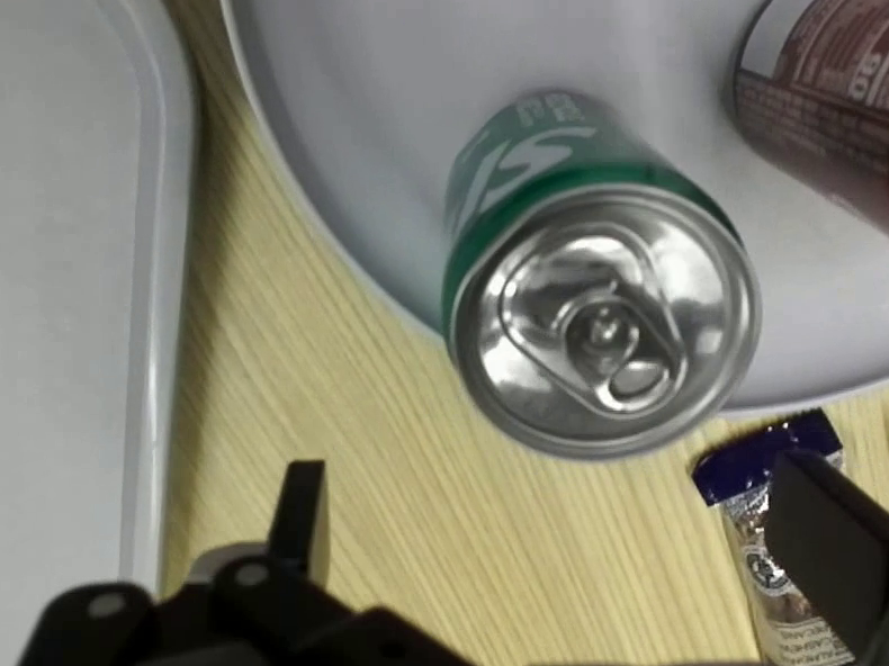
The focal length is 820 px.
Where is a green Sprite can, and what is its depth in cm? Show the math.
Pixel: (599, 285)
Endpoints: (480, 408), (680, 173)
Span in the image = √((680 - 480)² + (408 - 173)²) = 309 px
Physical span ≈ 5.3 cm
Depth = focal length × physical span / span in the image = 820 × 5.3 / 309 = 14.1 cm
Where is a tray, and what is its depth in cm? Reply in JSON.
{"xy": [379, 80], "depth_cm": 22.7}
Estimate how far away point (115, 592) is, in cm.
10.9
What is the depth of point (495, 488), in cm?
28.7
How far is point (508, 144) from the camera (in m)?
0.180
